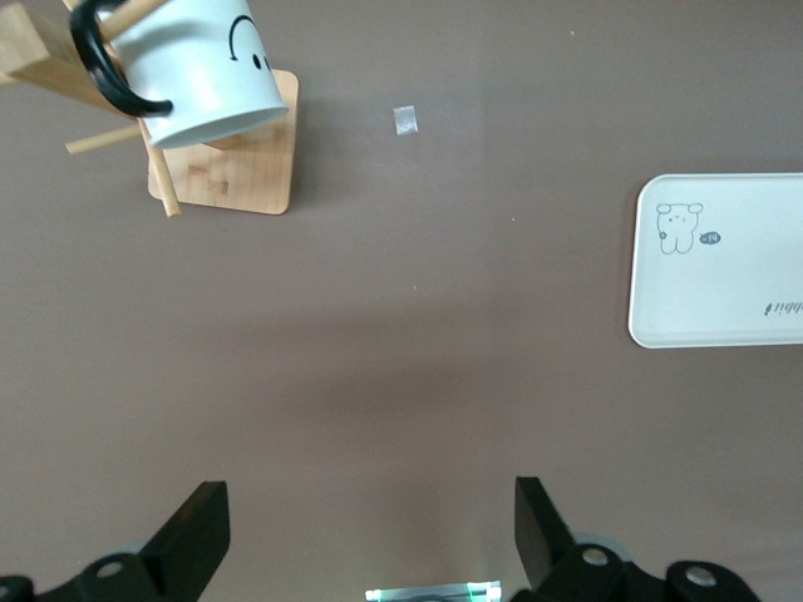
Gripper needs to face the cup handle. What's the shift across and up/down in m?
Answer:
Left: 0.145 m, then up: 0.190 m.
Tool tip moves 0.04 m along its heading. Still short of the cup handle afterwards?
Answer:
Yep.
